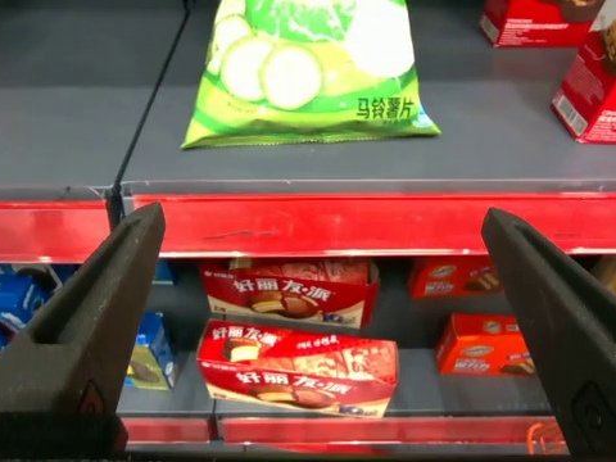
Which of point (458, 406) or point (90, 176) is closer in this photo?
point (90, 176)

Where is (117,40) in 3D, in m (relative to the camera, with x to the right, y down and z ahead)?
(-0.187, -0.187, 0.403)

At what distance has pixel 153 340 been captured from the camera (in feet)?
1.689

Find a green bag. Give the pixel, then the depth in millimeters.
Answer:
(299, 64), 259 millimeters

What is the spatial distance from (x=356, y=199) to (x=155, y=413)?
19.09 inches

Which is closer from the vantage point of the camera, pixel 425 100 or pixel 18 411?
pixel 18 411

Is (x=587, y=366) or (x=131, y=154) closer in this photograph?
(x=587, y=366)

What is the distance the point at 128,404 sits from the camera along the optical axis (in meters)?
0.580

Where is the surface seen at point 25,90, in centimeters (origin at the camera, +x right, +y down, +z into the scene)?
(-23.5, -11.7, 33.9)

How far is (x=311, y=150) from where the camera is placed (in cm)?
28.8

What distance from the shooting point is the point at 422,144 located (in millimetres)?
294

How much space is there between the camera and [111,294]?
85mm

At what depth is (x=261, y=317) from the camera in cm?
66.5

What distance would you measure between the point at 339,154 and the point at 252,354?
0.322 m

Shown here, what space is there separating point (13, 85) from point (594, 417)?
1.419ft

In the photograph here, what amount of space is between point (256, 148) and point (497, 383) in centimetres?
52.6

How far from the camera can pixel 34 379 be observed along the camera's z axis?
66mm

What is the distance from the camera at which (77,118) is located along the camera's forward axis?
0.315 meters
